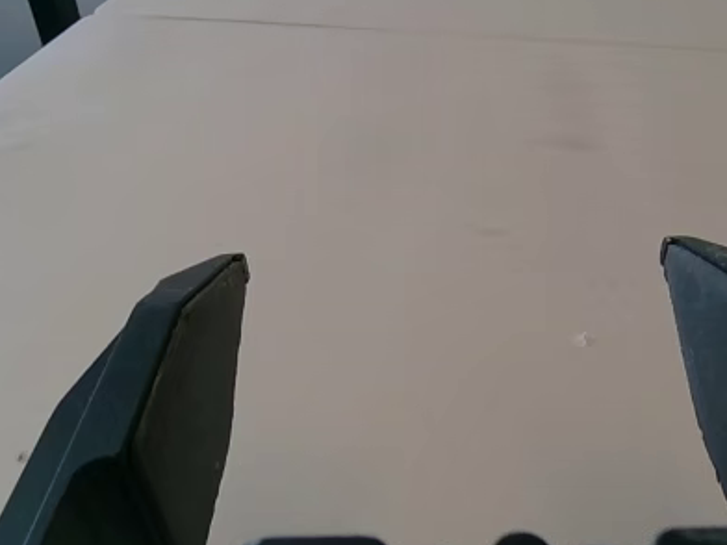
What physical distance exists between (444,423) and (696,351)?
0.347 feet

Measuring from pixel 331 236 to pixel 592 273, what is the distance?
3.76 inches

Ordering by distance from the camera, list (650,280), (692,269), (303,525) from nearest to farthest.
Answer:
(692,269) → (303,525) → (650,280)

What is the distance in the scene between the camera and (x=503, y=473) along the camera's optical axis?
192mm

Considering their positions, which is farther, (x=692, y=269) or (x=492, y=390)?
(x=492, y=390)

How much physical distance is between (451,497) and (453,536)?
11 millimetres

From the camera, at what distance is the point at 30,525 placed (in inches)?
2.87

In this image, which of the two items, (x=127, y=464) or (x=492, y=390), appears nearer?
(x=127, y=464)

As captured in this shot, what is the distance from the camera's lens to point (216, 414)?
0.109 m

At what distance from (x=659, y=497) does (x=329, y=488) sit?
0.084 m

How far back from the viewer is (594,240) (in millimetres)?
271

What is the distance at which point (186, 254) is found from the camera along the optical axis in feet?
0.873

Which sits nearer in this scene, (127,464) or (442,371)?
(127,464)

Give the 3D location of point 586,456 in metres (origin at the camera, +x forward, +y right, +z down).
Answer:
(0.195, 0.060, 0.049)

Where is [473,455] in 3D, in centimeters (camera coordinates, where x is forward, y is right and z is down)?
(19.7, 3.0, 4.9)

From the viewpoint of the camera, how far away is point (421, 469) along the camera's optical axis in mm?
194

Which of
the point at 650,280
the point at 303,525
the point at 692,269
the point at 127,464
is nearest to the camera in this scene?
the point at 127,464

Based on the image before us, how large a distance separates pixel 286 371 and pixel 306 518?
0.164ft

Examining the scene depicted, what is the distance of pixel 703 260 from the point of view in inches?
4.19

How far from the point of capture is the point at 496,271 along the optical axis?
257 mm

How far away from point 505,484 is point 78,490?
0.133m

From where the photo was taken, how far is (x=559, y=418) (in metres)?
0.206

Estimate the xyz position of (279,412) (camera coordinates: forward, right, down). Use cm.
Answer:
(21.0, -2.3, 3.9)
